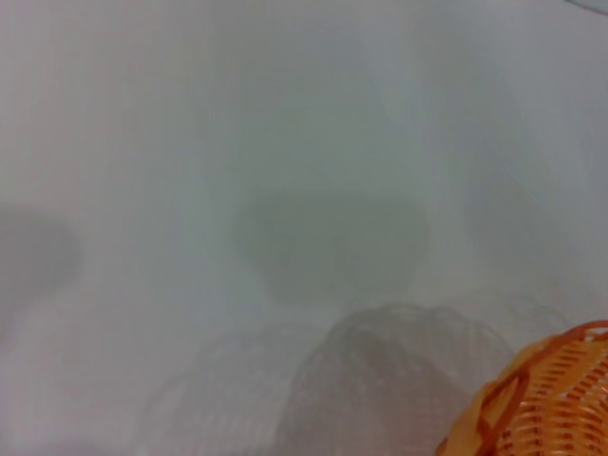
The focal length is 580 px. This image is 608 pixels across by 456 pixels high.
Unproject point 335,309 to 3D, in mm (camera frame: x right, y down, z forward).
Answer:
(17, 36, 264)

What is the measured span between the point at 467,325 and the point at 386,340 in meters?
0.060

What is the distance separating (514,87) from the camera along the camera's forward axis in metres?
0.417

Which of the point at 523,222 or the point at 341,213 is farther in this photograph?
the point at 523,222

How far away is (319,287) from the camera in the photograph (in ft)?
0.863

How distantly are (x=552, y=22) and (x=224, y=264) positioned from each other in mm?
393

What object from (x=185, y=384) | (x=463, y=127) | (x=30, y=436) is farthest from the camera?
(x=463, y=127)

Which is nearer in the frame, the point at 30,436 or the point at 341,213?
the point at 30,436

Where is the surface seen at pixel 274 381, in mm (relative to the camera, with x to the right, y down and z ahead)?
(-10, 61, 235)

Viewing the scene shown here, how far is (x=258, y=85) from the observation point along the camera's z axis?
28.3 cm

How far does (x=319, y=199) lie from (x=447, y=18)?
19.8cm

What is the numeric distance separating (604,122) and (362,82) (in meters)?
0.262

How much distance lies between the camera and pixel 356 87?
0.323 m

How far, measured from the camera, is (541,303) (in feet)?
1.152

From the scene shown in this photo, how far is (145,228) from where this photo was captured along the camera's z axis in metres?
0.226

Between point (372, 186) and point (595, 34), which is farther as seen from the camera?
point (595, 34)

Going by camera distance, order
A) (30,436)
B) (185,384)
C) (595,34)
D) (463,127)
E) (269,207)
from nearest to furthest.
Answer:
1. (30,436)
2. (185,384)
3. (269,207)
4. (463,127)
5. (595,34)

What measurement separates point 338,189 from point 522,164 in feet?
0.539

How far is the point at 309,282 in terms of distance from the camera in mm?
261

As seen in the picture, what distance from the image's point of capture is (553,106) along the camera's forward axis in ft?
1.440

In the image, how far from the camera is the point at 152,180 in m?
0.235

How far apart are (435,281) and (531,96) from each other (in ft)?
0.650

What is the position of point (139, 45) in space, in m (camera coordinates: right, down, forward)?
(-0.069, -0.080, 0.253)
